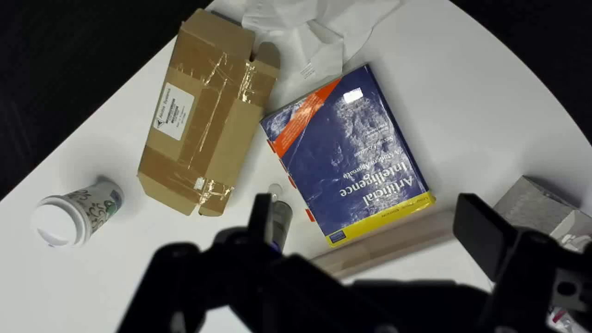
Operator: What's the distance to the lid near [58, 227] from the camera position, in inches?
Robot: 20.2
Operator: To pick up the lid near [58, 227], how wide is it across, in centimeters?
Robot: 8.1
